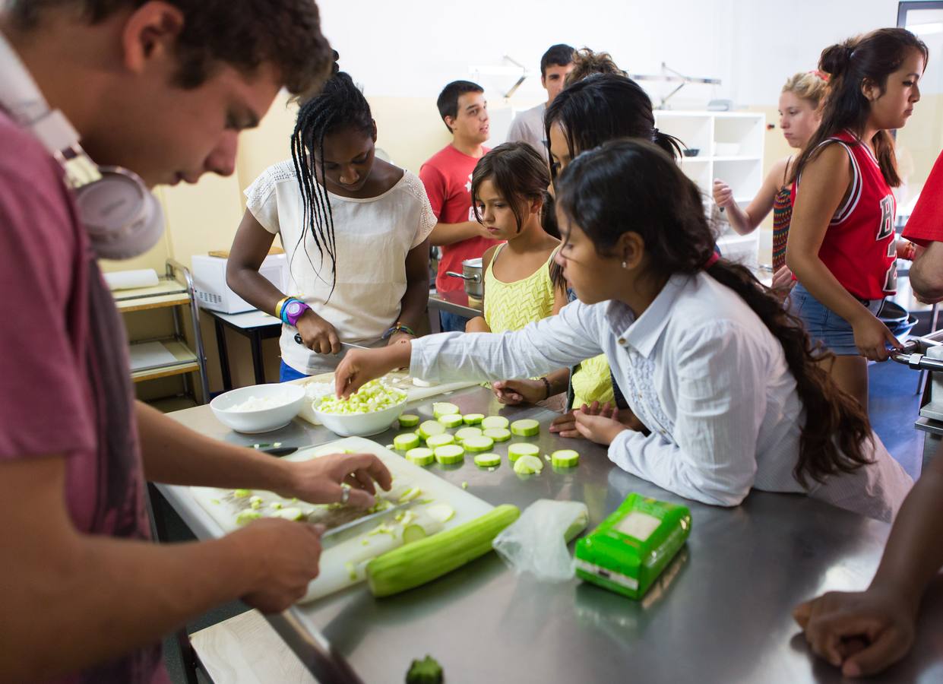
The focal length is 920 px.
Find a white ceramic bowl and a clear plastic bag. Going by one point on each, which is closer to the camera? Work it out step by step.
White ceramic bowl: at (259, 415), depth ≈ 182.4 cm
Clear plastic bag: at (543, 539), depth ≈ 129.4 cm
Comparison: 129.4 < 182.4
Closer to the camera: clear plastic bag
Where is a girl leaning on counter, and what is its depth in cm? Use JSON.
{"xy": [675, 352], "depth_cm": 148.0}
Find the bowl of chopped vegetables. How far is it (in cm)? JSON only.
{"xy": [361, 410], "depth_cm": 180.0}
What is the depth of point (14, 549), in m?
0.828
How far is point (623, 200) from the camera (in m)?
1.502
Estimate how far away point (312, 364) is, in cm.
237.2
